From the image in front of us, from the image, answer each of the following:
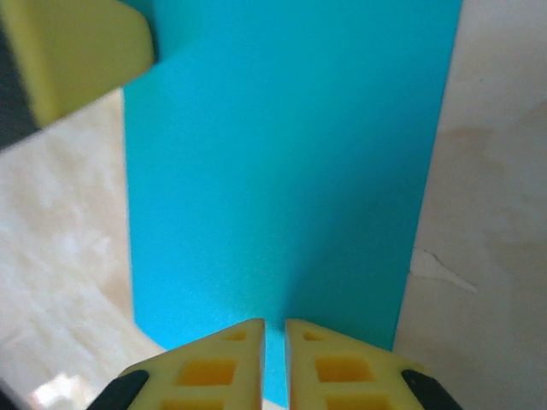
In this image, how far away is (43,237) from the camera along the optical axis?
0.585 ft

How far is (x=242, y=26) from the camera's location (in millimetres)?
83

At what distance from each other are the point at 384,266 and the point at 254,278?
0.134 ft

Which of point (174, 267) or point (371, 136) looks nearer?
point (371, 136)

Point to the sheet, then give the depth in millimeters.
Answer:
(283,153), 87 millimeters

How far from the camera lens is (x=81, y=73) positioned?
0.079 metres

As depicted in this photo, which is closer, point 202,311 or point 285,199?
point 285,199

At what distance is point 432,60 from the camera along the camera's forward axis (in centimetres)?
6.4

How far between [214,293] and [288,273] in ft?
0.108

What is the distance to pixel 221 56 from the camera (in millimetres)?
89

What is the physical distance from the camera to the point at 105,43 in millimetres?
83

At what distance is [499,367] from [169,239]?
4.03 inches

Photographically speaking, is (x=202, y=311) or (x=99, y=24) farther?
(x=202, y=311)

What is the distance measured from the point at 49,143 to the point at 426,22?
0.154 meters

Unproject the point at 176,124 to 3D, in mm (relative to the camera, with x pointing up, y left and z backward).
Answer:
(26, 30, -104)

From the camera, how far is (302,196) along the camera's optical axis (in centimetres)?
8.7

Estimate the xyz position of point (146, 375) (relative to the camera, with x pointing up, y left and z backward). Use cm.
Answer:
(-3.1, 2.4, -6.2)

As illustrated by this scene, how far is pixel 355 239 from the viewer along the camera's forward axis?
0.082 metres
